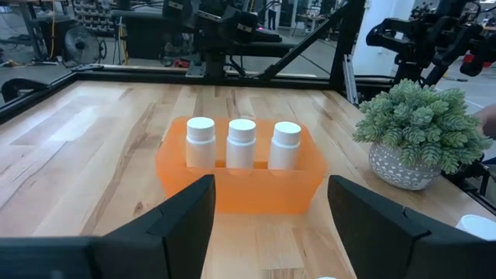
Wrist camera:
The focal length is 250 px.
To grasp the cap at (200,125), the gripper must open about 3.3 cm.
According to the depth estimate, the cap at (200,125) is 31.4 cm from the camera.
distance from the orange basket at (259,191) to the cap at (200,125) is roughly 11.2 cm
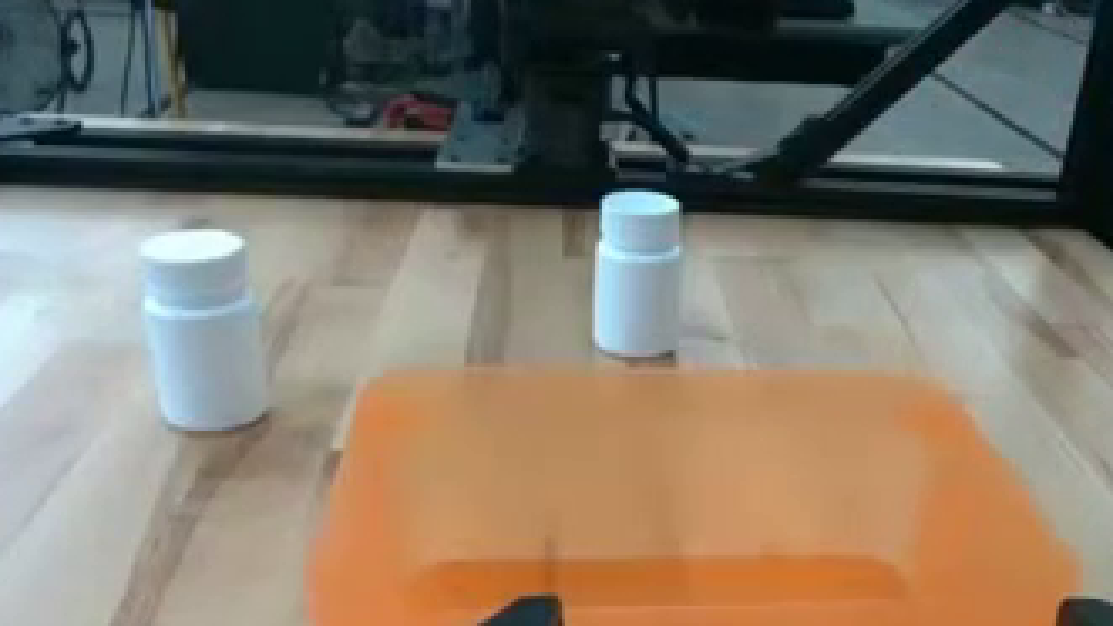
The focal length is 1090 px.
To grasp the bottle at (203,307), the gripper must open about 3.9 cm.
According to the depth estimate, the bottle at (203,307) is 41.0 cm from the camera.
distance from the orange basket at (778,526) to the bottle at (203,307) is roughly 23.2 cm
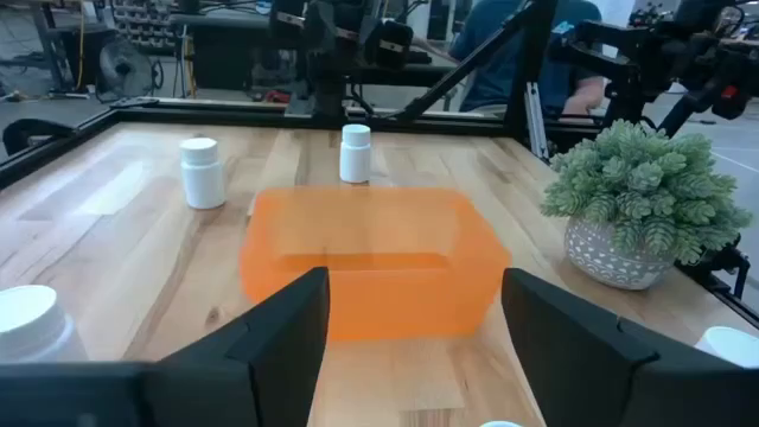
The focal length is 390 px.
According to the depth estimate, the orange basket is 37.6 cm from the camera.
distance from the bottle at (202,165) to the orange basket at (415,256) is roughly 24.7 cm
